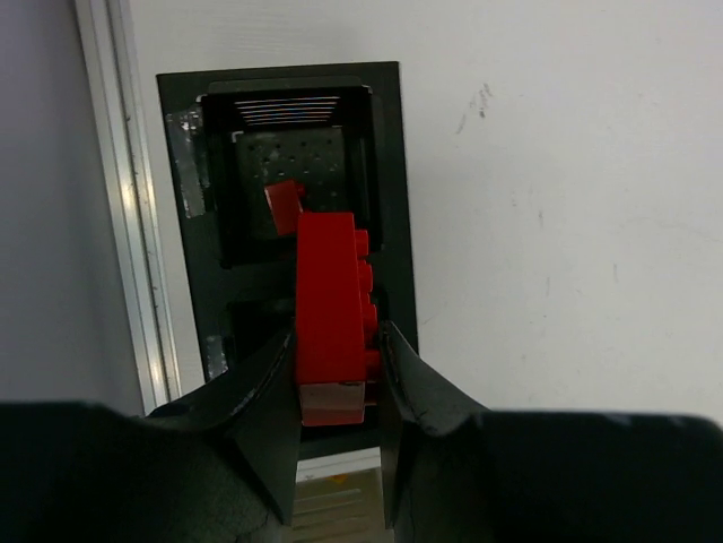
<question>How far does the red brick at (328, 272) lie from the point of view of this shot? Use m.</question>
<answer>From the viewpoint of this photo, the red brick at (328, 272) is 0.14m away.</answer>
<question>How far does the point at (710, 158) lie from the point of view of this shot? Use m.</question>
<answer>From the viewpoint of this photo, the point at (710, 158) is 0.38m away.</answer>
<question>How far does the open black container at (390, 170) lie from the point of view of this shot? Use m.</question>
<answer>From the viewpoint of this photo, the open black container at (390, 170) is 0.21m away.</answer>
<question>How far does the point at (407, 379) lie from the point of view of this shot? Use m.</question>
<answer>From the viewpoint of this photo, the point at (407, 379) is 0.09m away.</answer>
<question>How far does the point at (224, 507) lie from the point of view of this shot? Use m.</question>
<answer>From the viewpoint of this photo, the point at (224, 507) is 0.06m away.</answer>
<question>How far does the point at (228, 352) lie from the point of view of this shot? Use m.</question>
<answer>From the viewpoint of this photo, the point at (228, 352) is 0.21m away.</answer>
